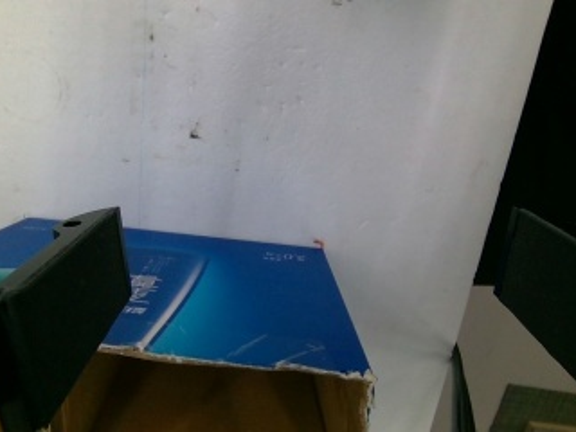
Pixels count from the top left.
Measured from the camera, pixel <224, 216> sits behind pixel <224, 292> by 3 inches.
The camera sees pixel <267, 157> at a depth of 12 inches.
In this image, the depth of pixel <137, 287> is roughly 9 inches.
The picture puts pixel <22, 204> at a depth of 12 inches.
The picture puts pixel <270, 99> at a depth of 12 inches.
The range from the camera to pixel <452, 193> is 13 inches.
